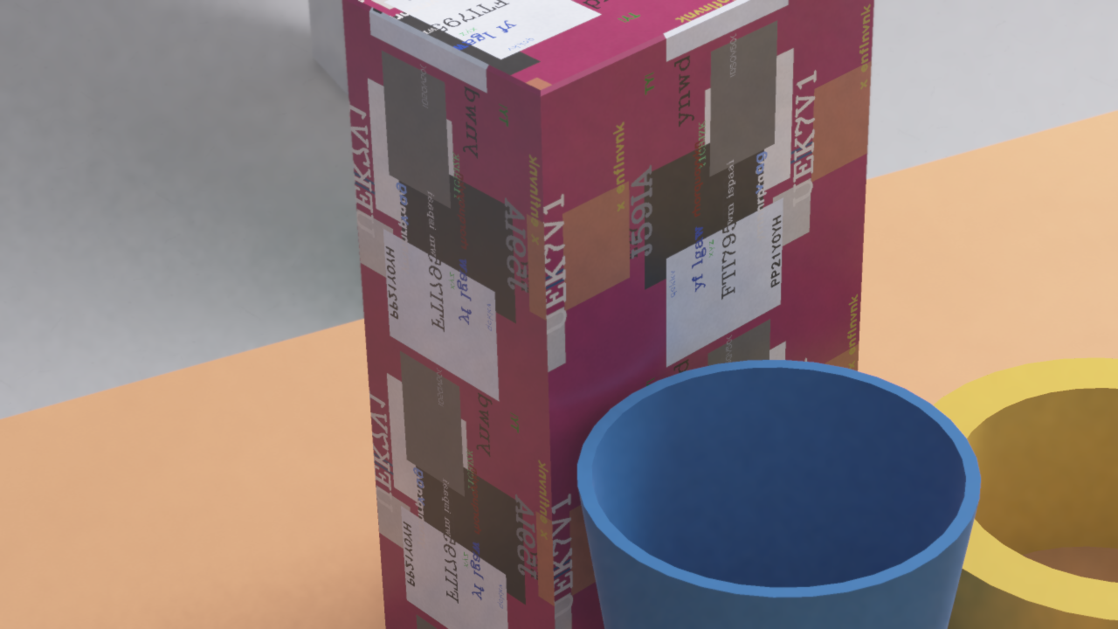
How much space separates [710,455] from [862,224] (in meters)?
0.068

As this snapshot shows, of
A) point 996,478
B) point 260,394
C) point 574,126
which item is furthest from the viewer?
point 260,394

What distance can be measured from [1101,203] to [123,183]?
1.480 m

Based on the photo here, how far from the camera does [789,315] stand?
2.075ft

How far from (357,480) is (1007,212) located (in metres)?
0.228

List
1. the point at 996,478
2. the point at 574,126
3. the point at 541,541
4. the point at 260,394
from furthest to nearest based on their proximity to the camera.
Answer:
the point at 260,394 > the point at 996,478 > the point at 541,541 > the point at 574,126

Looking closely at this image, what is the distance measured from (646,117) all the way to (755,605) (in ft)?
0.336

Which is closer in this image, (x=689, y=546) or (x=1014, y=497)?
(x=689, y=546)

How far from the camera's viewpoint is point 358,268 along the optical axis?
211.4 cm

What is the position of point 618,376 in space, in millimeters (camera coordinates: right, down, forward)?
(13, 13, 597)

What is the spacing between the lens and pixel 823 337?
64.5 centimetres

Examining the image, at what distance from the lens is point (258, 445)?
0.746 meters

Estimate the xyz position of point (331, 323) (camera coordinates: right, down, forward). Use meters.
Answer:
(-0.166, 0.007, 2.050)

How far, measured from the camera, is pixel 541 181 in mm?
556

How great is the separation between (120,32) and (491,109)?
6.361 ft

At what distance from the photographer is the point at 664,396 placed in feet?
1.974

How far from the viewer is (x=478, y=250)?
1.909 ft

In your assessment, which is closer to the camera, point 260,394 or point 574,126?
point 574,126

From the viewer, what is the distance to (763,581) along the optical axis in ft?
2.064

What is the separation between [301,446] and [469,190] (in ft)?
0.610

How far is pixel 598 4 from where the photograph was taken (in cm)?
57.6

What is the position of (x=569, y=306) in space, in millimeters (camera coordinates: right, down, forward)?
(2, -2, 577)
